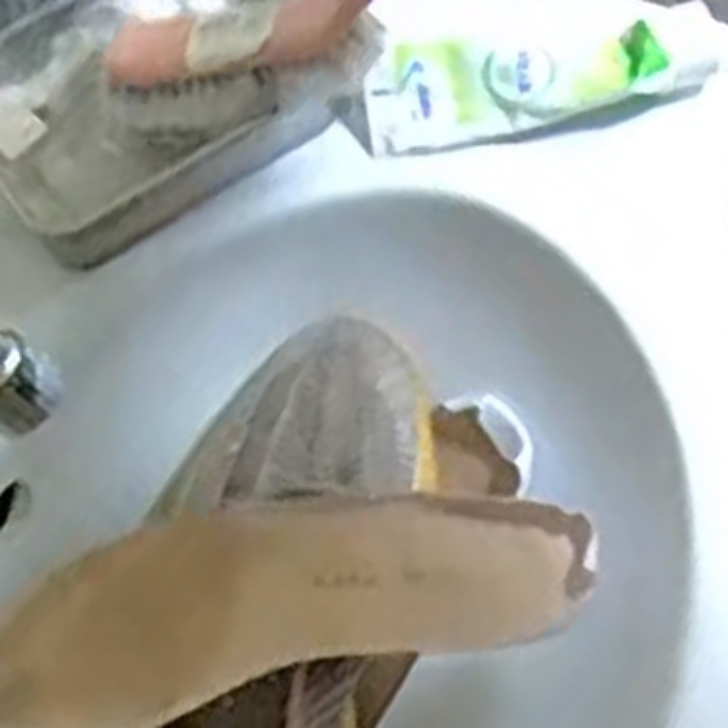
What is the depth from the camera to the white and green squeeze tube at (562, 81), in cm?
64.2
